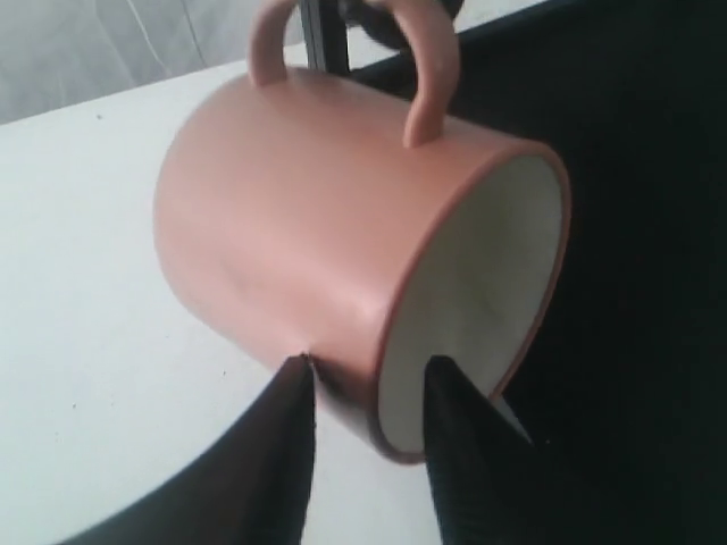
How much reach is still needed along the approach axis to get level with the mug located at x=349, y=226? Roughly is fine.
The forward offset of the mug located at x=349, y=226 from the gripper's fingertips along the approach axis is 0.01 meters.
